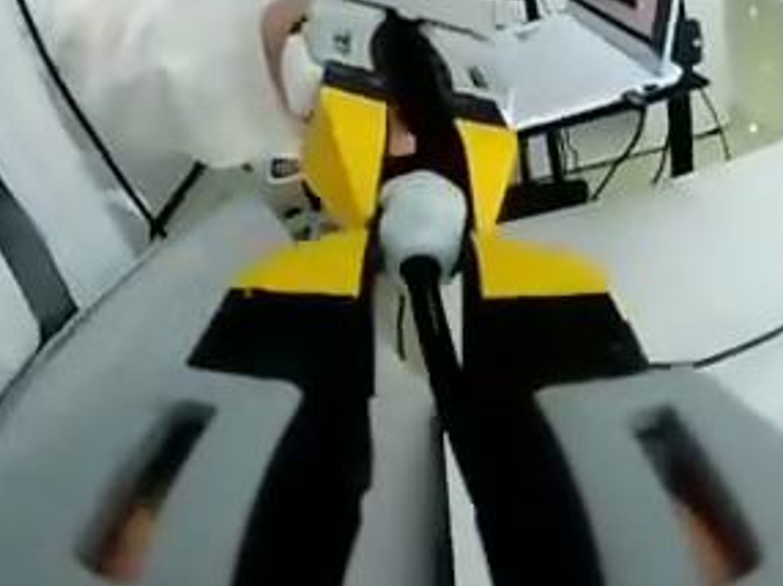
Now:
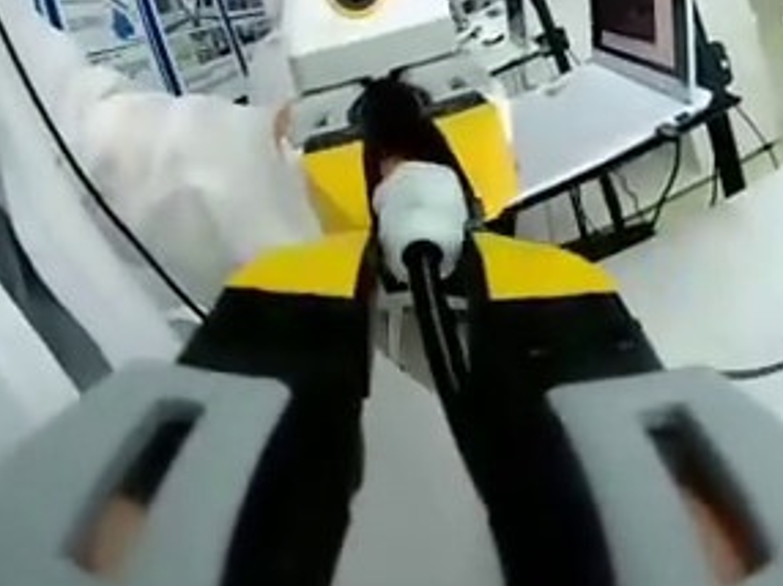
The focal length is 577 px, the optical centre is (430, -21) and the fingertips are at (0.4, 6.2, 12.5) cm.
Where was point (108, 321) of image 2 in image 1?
[54, 211]
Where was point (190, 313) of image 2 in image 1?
[128, 200]
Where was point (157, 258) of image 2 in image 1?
[104, 140]
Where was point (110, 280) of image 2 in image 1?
[60, 166]
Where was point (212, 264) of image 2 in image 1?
[164, 149]
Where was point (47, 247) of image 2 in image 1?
[2, 128]
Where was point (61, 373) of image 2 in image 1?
[6, 271]
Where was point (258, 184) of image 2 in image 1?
[228, 73]
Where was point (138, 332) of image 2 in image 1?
[81, 222]
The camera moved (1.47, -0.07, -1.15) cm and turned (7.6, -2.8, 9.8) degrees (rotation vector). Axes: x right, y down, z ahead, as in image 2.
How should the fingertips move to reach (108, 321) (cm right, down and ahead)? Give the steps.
Match in image 1: (54, 211)
Lens distortion: too large to triangulate
Estimated depth ≈ 22.0 cm
Right of the camera ≈ -16.4 cm
Down from the camera ≈ 17.4 cm
Offset = (right, down, depth) − fingertips = (-16.4, 17.4, 22.0) − (0.4, 6.2, 12.5) = (-16.8, 11.2, 9.5) cm
Between the fingers? no
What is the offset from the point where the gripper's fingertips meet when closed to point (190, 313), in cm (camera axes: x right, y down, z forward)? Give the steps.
Match in image 1: (128, 200)
Lens distortion: too large to triangulate
Estimated depth ≈ 27.9 cm
Right of the camera ≈ -14.3 cm
Down from the camera ≈ 19.9 cm
Offset = (right, down, depth) − fingertips = (-14.3, 19.9, 27.9) − (0.4, 6.2, 12.5) = (-14.7, 13.7, 15.4) cm
Between the fingers? no
